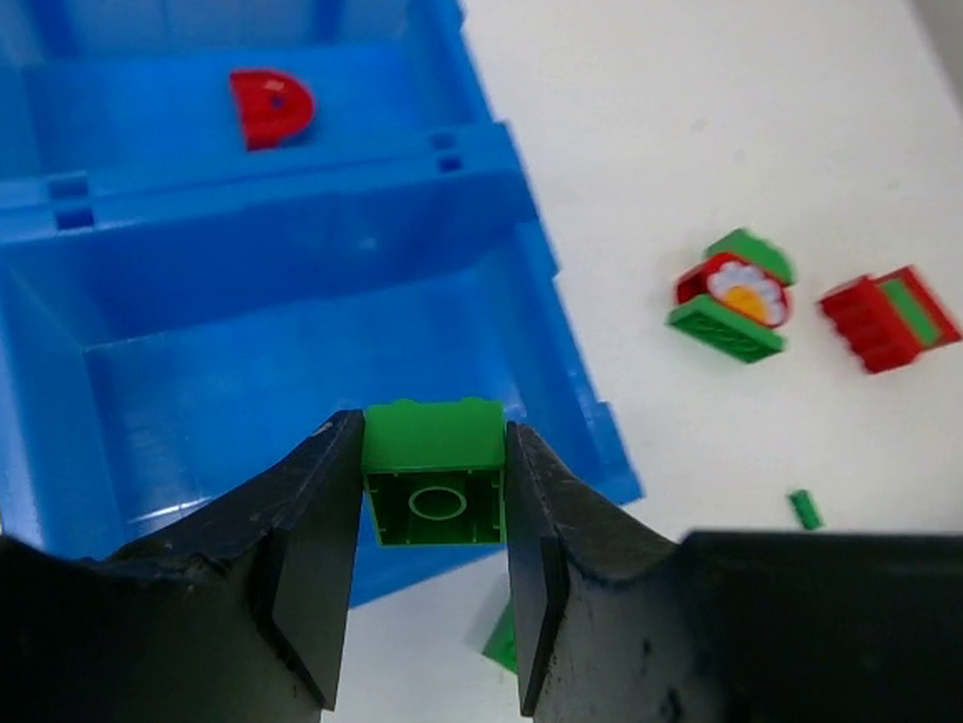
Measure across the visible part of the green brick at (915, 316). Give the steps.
Physical size ≈ 5.0 cm
Opposite edges: (888, 280), (934, 341)
Apparent size = √((934 - 888)² + (341 - 280)²) = 76 px
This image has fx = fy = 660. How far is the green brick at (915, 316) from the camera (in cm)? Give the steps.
Distance from the camera = focal length · physical size / apparent size = 660 · 5.0 / 76 = 43.4 cm
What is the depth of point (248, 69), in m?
0.35
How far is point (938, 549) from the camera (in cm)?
3.3
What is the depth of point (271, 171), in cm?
23.7
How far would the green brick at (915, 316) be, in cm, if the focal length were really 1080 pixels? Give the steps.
Distance from the camera = focal length · physical size / apparent size = 1080 · 5.0 / 76 = 71.1 cm
